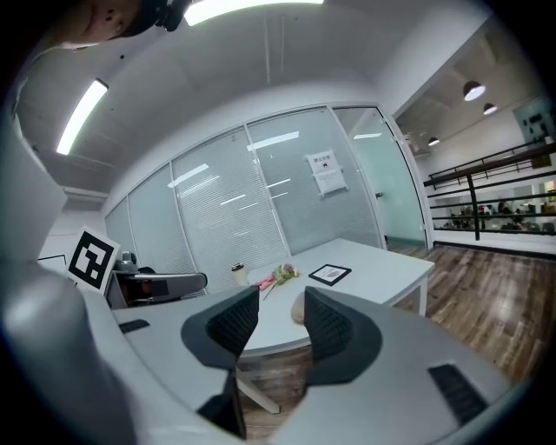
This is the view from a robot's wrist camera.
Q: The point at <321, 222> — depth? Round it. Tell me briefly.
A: The camera is 1.3 m from the point at <321, 222>.
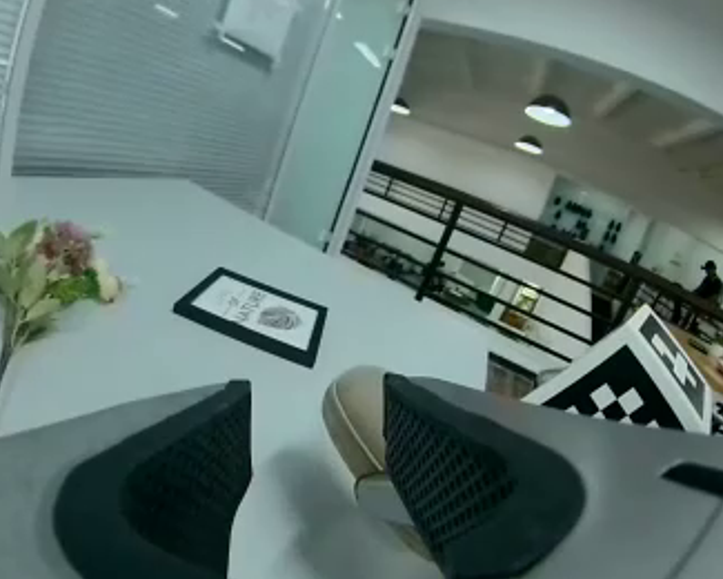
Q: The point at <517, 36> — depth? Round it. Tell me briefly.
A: The camera is 1.8 m from the point at <517, 36>.
